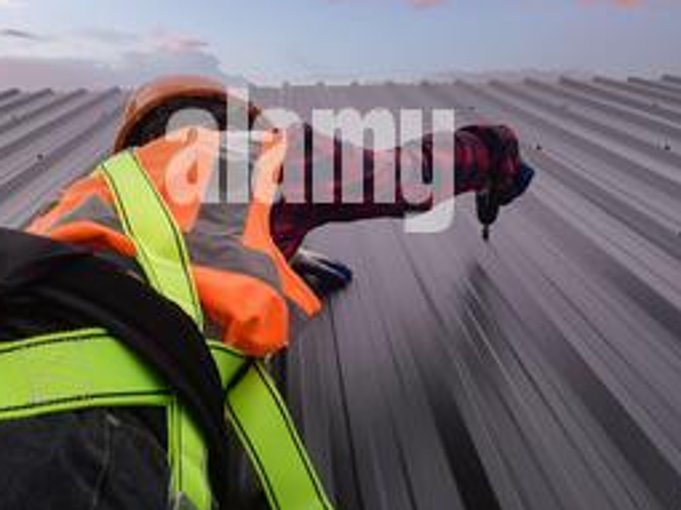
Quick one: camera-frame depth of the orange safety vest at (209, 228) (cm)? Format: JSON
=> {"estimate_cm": 111.6}
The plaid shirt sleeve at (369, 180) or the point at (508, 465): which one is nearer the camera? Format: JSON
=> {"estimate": "point at (508, 465)"}
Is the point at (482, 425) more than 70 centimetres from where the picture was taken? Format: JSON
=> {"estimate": true}
